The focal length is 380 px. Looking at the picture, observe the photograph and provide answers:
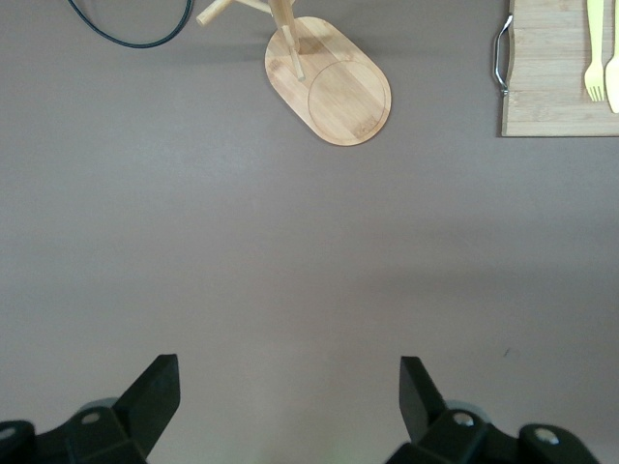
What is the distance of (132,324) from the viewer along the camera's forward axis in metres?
0.653

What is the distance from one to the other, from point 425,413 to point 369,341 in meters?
0.543

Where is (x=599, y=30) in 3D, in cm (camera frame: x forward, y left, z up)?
(53.9, -41.4, 29.7)

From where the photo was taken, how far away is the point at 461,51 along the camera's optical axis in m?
0.571

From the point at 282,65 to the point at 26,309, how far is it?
0.611 metres

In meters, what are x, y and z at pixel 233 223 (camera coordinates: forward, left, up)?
(0.622, 0.131, 0.021)

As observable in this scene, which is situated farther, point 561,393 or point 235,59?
point 561,393

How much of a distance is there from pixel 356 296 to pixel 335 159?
0.228 m

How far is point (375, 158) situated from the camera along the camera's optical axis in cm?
59.9

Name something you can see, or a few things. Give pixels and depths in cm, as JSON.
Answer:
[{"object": "cutting board", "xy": [555, 72], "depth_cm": 55.4}]

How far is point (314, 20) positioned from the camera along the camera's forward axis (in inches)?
22.17

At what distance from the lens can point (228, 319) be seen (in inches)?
25.40

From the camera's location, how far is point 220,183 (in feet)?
2.014

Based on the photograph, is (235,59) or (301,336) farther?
(301,336)

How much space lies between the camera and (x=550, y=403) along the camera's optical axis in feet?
2.108

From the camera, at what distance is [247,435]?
2.209 feet

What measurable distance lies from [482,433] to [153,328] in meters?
0.650

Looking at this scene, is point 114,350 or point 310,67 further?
point 114,350
